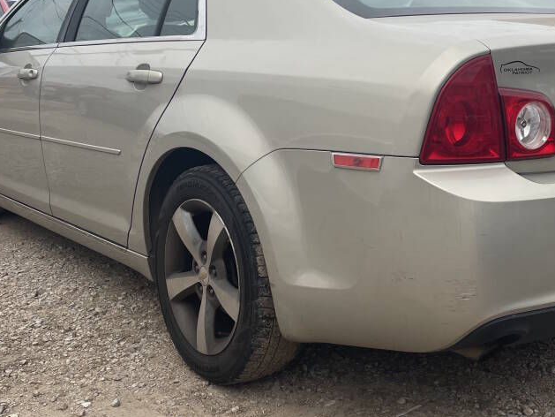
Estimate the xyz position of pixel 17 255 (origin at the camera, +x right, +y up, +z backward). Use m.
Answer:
(-1.33, -0.24, -4.86)

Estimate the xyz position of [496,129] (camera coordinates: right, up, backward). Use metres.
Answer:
(0.58, 0.21, -2.39)

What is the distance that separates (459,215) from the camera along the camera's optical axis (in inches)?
91.2

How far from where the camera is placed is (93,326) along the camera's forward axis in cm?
385

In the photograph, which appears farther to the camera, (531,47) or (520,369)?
(520,369)

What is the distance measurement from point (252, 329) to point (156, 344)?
82 cm

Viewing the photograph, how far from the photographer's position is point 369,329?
8.59 ft

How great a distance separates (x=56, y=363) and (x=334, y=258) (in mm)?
1402

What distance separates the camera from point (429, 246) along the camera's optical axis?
2.37 meters

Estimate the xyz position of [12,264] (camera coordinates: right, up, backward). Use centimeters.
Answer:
(-131, -28, -472)

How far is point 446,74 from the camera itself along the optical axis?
7.74ft

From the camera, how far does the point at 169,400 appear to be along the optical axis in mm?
3154

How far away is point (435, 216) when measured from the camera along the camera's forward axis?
7.70 ft

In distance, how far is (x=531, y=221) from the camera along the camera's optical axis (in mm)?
2359

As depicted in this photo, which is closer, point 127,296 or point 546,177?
point 546,177

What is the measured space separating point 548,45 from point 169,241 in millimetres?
1502

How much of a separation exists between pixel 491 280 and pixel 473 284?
47 millimetres

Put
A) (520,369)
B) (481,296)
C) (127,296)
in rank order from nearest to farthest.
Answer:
(481,296)
(520,369)
(127,296)

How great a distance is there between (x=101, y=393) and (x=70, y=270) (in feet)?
4.72

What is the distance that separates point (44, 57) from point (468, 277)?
2.55 m

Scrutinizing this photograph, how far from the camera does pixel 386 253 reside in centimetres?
247

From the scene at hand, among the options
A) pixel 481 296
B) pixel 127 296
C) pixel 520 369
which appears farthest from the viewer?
pixel 127 296

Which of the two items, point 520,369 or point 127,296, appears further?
point 127,296
